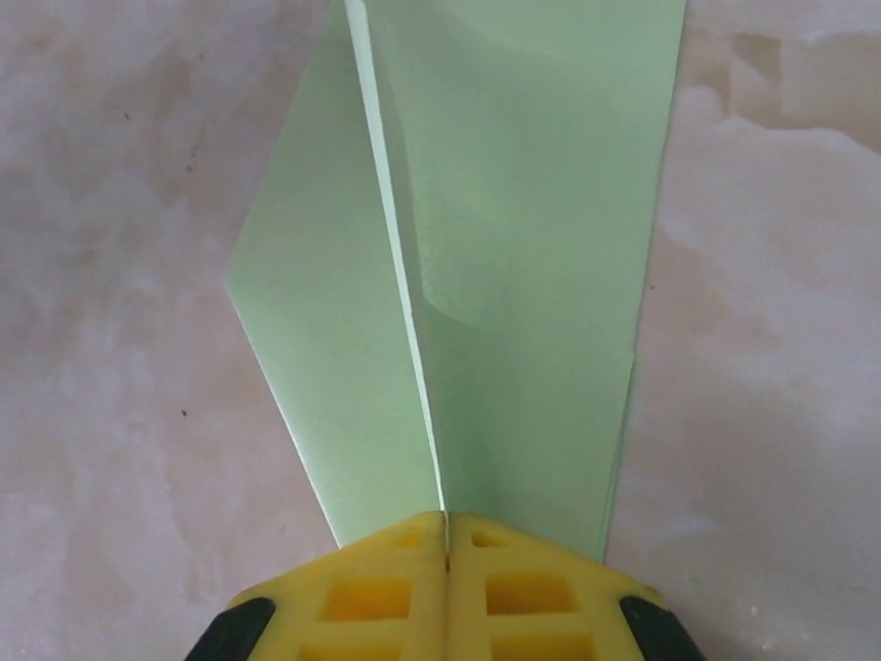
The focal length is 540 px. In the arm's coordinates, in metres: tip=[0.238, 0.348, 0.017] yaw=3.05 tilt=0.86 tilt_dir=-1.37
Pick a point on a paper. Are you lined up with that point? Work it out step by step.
Paper: at (523, 276)
Going straight down, the gripper lands at: (458, 540)
Error right in the picture ≈ 0.016 m
Error up in the picture ≈ 0.051 m
Picture right, in the arm's axes = (cos(yaw), sin(yaw)) = (cos(3.05), sin(3.05)) = (-0.996, 0.091)
Picture up, in the arm's axes = (-sin(yaw), cos(yaw)) = (-0.091, -0.996)
Move = error right · picture right + error up · picture up = 0.016 · (-0.996, 0.091) + 0.051 · (-0.091, -0.996) = (-0.021, -0.049) m
Target = tip + move = (0.238, 0.348) + (-0.021, -0.049) = (0.217, 0.299) m
Length of the move = √((-0.021)² + (-0.049)²) = 0.053 m
Lined up (within 0.02 m)? 0.053 ≥ 0.02, so no
